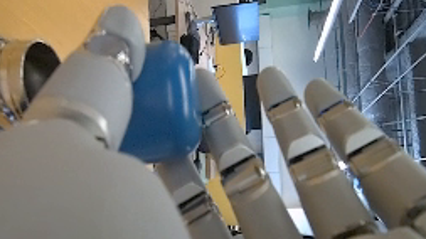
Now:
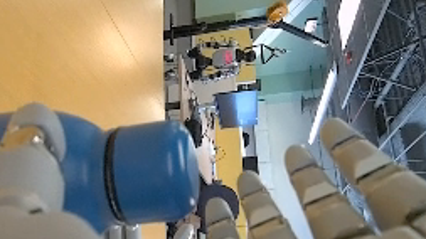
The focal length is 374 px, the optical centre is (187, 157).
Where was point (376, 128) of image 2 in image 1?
[384, 44]
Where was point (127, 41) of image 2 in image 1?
out of view
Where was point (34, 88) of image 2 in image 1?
out of view
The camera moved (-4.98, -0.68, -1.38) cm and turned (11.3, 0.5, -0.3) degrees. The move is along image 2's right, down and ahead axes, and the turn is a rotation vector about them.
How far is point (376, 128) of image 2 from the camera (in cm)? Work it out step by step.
In image 1: (384, 44)
Lens distortion: small, but non-square pixels can throw off triangulation
Estimated depth ≈ 577.0 cm
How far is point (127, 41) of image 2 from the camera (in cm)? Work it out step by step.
In image 1: out of view, so can't triangulate
Estimated depth ≈ 91.8 cm
